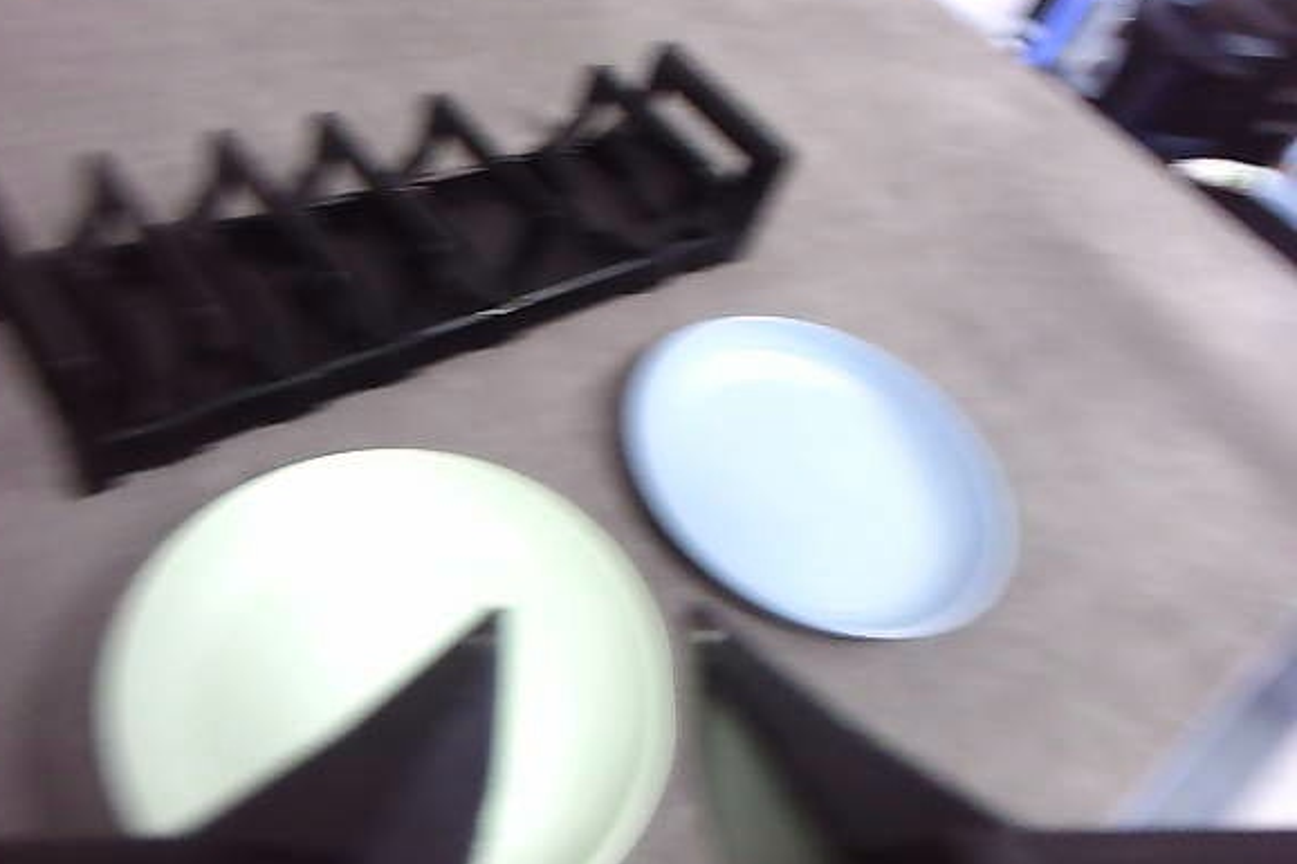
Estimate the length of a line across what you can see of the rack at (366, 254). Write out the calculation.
Physical size ≈ 40.0 cm
Edges: (4, 330), (766, 207)
Apparent size = sqrt((766 - 4)^2 + (330 - 207)^2) = 772 px
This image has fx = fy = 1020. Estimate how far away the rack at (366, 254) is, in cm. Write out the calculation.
Depth = focal length * physical size / apparent size = 1020 * 40.0 / 772 = 52.8 cm
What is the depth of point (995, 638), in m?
0.492
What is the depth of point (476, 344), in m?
0.516
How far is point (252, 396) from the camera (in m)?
0.436
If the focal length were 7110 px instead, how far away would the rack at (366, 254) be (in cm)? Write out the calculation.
Depth = focal length * physical size / apparent size = 7110 * 40.0 / 772 = 368.4 cm
